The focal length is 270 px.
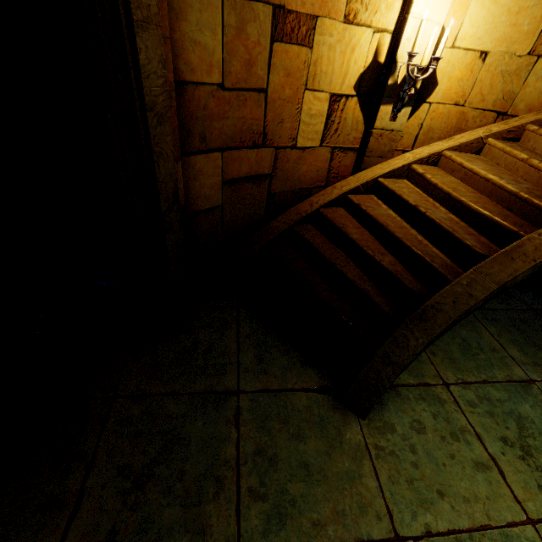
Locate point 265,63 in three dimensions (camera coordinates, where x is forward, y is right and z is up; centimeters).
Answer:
(280, -6, 215)

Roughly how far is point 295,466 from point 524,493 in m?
1.91

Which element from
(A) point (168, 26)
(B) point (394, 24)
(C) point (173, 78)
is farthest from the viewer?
(B) point (394, 24)

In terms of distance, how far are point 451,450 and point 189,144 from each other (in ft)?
12.4

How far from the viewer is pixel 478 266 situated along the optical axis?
2428 mm

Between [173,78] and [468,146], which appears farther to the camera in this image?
[468,146]

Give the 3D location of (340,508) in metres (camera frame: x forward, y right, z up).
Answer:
(2.03, 0.52, -1.78)

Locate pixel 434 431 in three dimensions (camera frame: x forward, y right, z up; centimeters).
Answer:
(254, 154, -151)

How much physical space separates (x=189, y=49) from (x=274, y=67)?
0.99 meters

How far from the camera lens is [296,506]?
2.00 meters

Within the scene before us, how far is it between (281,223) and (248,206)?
538 mm

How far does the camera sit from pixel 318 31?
2.92m

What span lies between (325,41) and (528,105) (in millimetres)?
3005

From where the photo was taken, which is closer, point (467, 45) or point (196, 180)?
point (196, 180)

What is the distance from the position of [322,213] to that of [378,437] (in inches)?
107

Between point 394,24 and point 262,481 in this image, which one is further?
point 394,24

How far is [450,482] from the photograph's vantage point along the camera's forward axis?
88.1 inches

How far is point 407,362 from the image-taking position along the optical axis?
2.48 metres

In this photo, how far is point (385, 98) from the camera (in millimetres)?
3510

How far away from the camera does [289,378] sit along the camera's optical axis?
279 cm

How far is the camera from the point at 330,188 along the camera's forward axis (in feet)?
13.3

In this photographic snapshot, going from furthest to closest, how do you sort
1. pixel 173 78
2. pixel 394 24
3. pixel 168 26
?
pixel 394 24 → pixel 173 78 → pixel 168 26

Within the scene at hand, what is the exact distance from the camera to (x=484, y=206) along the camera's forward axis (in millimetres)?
2840
